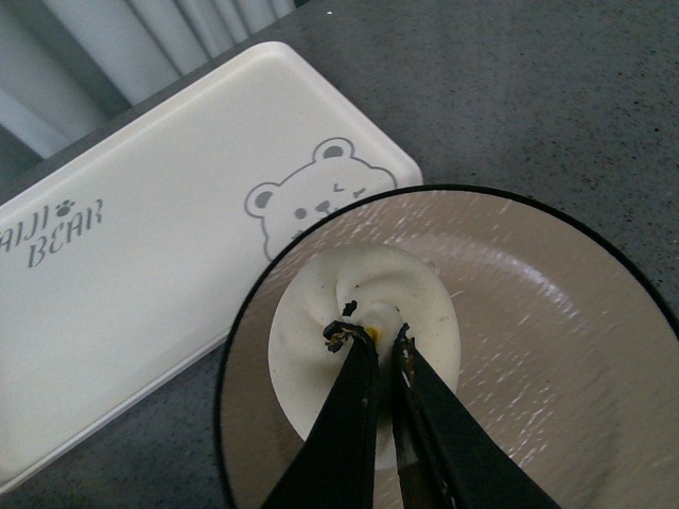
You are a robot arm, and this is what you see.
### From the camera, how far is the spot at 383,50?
The depth is 39.9 cm.

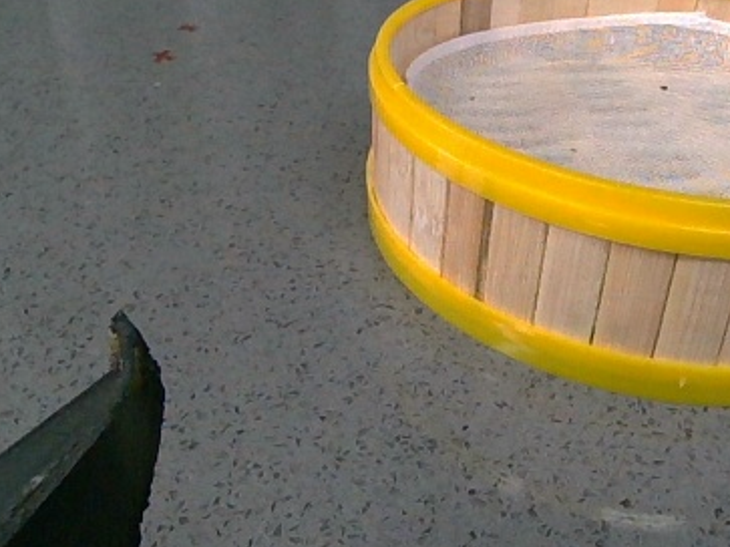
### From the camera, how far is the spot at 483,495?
The depth is 20.6 cm.

